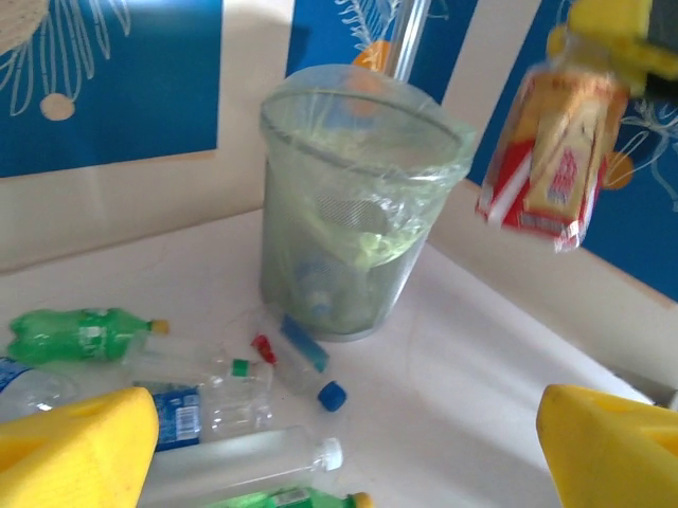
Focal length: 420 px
Depth reading at point [36, 52]?
In camera coordinates, point [36, 52] has a depth of 48.3 cm.

Quick one: depth of point [231, 471]?
The distance between the lens and point [231, 471] is 37.7 cm.

Would point [85, 23] be more than 70 cm from the camera in this shot?
No.

Which is farther away in this picture, point [210, 175] or point [207, 488]?
Of point [210, 175] and point [207, 488], the one with the larger depth is point [210, 175].

Point [84, 266] closer than 120 cm to the lens?
Yes.

distance from point [207, 488] to point [85, 23]?
Measured point to point, point [207, 488] and point [85, 23] are 53.7 cm apart.

Calculate the distance from point [84, 266] to point [36, 52].
The distance of point [84, 266] from point [36, 52] is about 28.8 cm.

Straight-line distance, point [231, 471] to point [210, 175]?
Point [231, 471] and point [210, 175] sit about 51.6 cm from each other.

